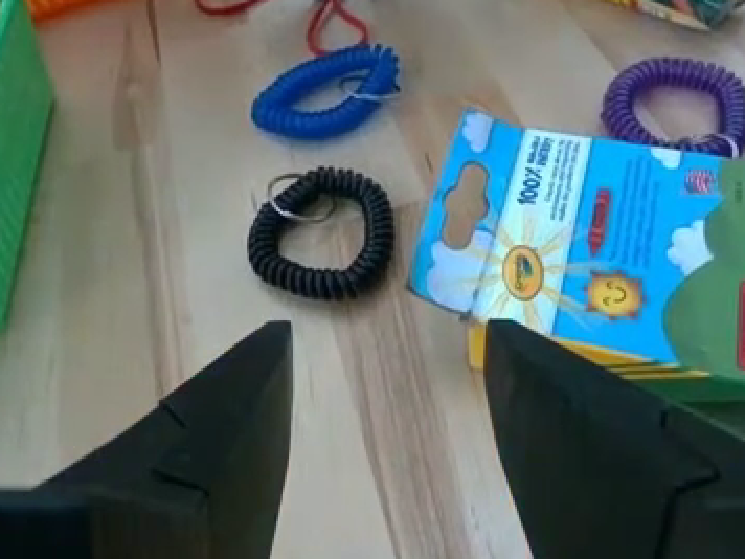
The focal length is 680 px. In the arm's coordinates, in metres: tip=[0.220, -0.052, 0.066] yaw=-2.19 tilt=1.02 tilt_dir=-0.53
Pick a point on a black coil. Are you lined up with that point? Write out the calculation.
Black coil: pixel (323, 231)
Spot straight below the gripper: (417, 498)
Error right in the picture ≈ -0.025 m
Error up in the picture ≈ 0.088 m
Picture right, in the arm's axes = (cos(yaw), sin(yaw)) = (cos(-2.19), sin(-2.19)) = (-0.580, -0.814)
Picture up, in the arm's axes = (-sin(yaw), cos(yaw)) = (0.814, -0.580)
Move = error right * picture right + error up * picture up = -0.025 * (-0.580, -0.814) + 0.088 * (0.814, -0.580) = (0.086, -0.031) m
Goal = tip + move = (0.220, -0.052) + (0.086, -0.031) = (0.306, -0.083) m
Length of the move = sqrt(0.086^2 + (-0.031)^2) = 0.091 m
Lined up (within 0.02 m)? 0.091 >= 0.02, so no
